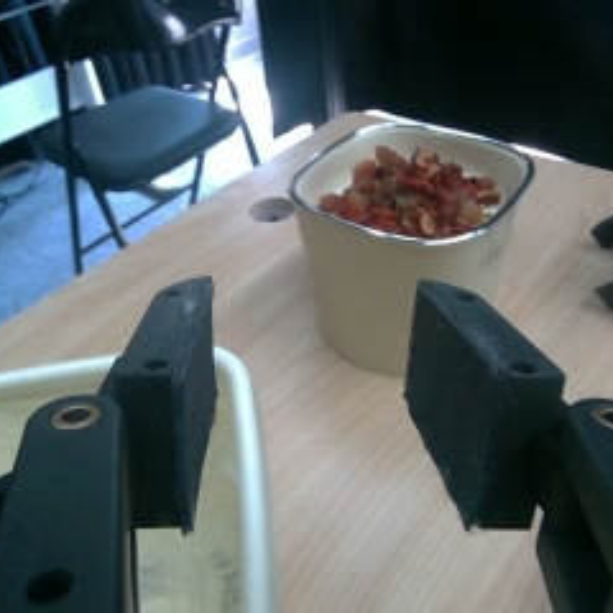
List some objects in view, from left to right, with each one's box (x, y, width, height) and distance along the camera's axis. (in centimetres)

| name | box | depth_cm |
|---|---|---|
| black folding chair | [41, 0, 217, 273] | 118.1 |
| beige container | [291, 123, 243, 252] | 36.4 |

